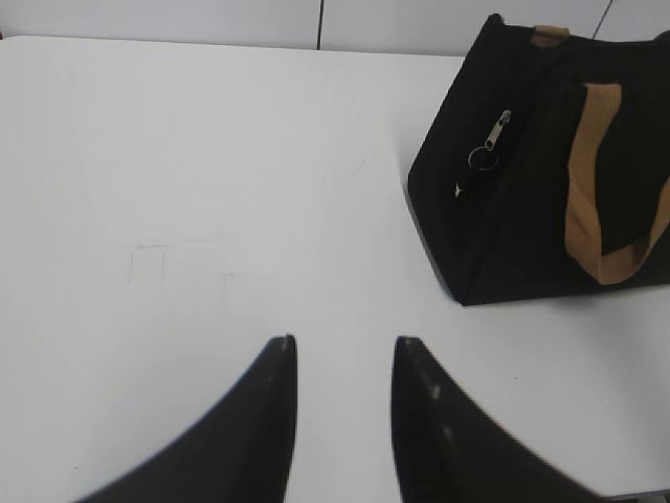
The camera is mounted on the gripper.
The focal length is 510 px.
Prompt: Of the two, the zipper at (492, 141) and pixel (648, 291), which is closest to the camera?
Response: zipper at (492, 141)

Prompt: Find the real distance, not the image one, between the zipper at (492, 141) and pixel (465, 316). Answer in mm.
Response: 150

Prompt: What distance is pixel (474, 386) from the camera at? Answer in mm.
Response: 389

